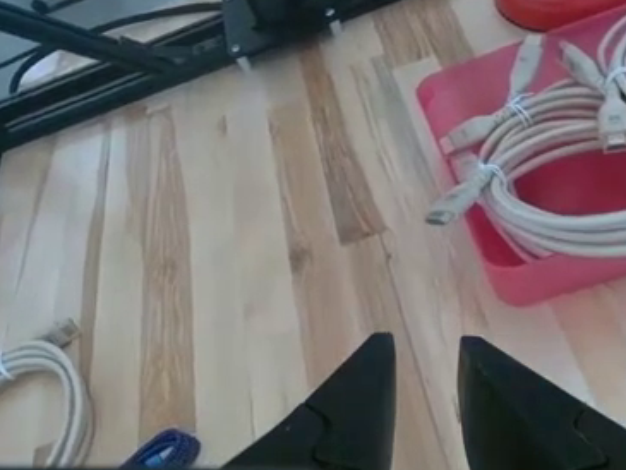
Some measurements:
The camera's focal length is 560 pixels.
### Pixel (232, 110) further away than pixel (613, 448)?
Yes

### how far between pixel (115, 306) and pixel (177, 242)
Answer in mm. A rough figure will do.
75

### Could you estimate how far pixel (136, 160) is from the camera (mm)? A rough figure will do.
604

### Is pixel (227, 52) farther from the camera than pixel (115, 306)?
Yes

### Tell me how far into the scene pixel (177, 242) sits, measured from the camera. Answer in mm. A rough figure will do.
515

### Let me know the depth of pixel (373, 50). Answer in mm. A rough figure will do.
577

